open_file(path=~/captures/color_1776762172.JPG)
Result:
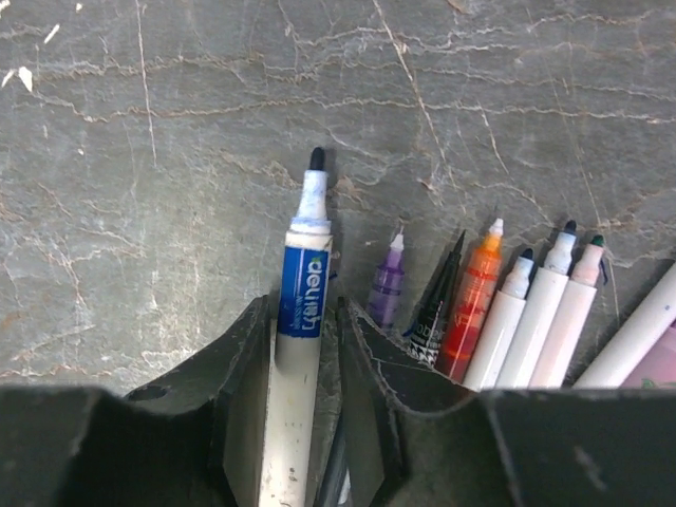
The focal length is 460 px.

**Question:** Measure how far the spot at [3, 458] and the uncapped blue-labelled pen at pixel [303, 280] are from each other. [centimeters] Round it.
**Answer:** roughly 11 centimeters

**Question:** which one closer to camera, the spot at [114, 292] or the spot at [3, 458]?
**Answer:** the spot at [3, 458]

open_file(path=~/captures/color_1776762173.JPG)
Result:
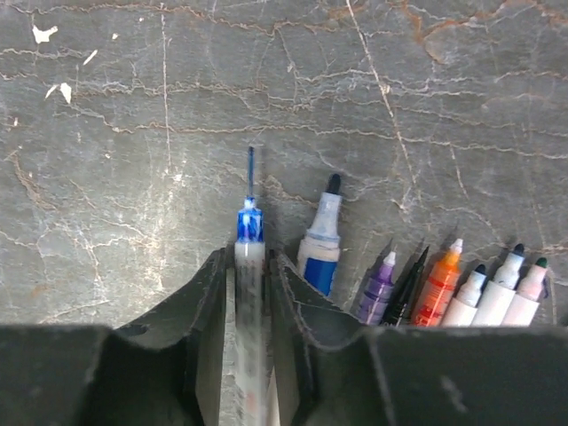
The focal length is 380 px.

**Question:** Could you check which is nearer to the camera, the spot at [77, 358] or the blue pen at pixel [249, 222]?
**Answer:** the spot at [77, 358]

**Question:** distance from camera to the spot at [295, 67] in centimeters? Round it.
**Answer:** roughly 15 centimeters

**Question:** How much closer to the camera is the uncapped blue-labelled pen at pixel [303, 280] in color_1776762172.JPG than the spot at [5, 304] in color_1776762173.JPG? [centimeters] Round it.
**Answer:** 2 centimeters

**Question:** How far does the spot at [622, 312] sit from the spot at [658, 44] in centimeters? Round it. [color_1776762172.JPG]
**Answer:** roughly 8 centimeters

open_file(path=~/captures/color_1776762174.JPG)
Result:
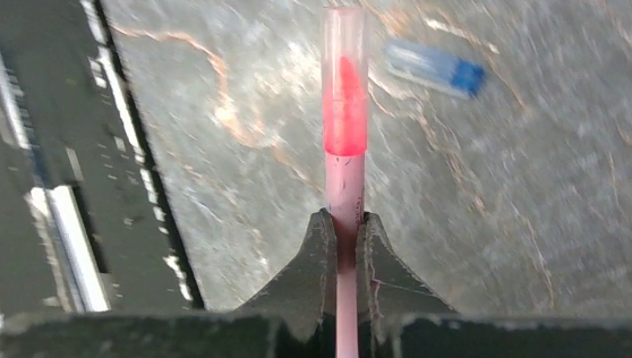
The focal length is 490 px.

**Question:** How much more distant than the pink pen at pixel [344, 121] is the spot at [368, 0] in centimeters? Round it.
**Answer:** roughly 8 centimeters

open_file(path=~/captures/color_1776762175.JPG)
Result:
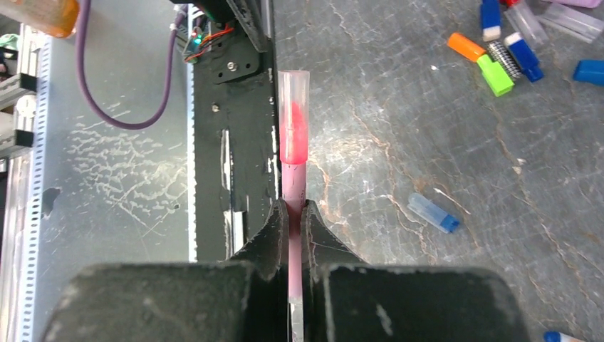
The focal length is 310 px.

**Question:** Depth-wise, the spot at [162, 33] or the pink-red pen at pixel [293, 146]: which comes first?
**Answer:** the pink-red pen at pixel [293, 146]

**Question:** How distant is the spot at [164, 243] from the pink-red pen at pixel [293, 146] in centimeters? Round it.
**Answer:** roughly 32 centimeters

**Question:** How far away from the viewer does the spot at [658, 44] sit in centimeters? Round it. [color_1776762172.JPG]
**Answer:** roughly 14 centimeters

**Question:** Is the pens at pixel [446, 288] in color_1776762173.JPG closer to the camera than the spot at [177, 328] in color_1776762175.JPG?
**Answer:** no

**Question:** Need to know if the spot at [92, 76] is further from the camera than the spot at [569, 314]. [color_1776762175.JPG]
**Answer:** yes

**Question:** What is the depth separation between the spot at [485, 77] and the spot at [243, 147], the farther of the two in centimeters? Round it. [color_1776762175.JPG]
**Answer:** roughly 10 centimeters

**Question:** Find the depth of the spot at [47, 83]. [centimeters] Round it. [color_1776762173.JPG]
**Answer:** roughly 15 centimeters

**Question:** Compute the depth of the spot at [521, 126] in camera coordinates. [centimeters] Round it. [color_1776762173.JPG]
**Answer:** roughly 15 centimeters

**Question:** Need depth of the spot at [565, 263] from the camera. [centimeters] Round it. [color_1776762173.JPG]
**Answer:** roughly 15 centimeters

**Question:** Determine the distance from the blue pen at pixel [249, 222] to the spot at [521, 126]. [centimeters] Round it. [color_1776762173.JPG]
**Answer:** roughly 10 centimeters

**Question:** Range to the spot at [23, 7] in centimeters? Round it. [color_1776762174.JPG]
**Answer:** roughly 27 centimeters

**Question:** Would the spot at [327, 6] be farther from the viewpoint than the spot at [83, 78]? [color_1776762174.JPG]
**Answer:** no

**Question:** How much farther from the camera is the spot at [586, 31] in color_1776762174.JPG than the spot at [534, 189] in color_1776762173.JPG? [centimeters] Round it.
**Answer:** 4 centimeters

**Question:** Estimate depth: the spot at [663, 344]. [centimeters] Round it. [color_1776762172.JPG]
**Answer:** roughly 14 centimeters

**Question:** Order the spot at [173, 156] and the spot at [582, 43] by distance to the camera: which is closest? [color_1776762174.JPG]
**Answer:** the spot at [582, 43]

